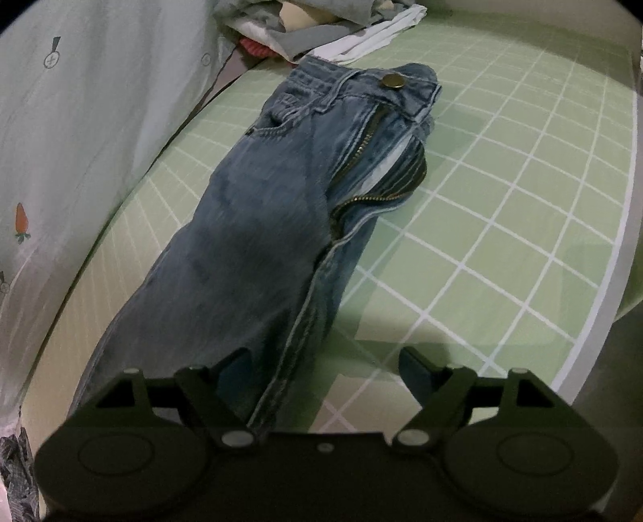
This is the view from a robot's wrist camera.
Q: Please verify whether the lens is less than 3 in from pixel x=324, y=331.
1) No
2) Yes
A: 1
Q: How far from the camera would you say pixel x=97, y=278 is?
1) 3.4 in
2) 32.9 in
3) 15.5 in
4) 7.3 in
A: 3
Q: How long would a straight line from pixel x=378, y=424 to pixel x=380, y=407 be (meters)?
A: 0.010 m.
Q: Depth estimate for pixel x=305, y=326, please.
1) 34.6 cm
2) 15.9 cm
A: 2
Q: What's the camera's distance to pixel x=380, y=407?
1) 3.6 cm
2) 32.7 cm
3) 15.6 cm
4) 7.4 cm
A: 3
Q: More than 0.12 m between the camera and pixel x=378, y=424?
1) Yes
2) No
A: 1
